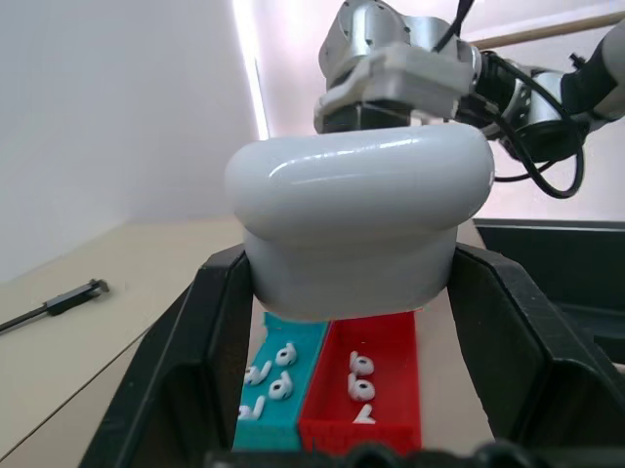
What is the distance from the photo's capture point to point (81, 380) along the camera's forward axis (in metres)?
0.359

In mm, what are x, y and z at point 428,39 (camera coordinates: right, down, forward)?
(84, -144, 274)

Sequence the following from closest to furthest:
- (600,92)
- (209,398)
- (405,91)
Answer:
(209,398)
(405,91)
(600,92)

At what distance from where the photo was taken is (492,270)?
0.076m

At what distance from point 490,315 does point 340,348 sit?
27.7 cm

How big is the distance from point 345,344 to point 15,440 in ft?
0.890

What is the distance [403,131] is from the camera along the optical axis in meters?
0.077

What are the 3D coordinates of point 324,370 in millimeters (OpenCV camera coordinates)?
(11, 101, 297)

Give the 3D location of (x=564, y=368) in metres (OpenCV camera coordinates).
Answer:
(0.039, 0.020, 0.059)

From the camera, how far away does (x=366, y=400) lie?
0.908ft

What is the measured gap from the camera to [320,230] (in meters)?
0.076

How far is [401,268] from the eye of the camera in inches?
3.54

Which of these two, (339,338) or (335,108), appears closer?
(335,108)

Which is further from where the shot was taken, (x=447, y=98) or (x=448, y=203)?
(x=447, y=98)

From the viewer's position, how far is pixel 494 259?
80 mm

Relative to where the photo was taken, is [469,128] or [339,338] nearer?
[469,128]

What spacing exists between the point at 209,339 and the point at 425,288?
5.3 cm

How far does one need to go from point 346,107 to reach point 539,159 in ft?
0.715

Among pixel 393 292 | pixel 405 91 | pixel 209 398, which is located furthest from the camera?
pixel 405 91

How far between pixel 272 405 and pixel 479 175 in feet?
0.859

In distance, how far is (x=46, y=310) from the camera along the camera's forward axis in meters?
0.497

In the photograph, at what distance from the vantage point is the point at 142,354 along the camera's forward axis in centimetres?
6.3
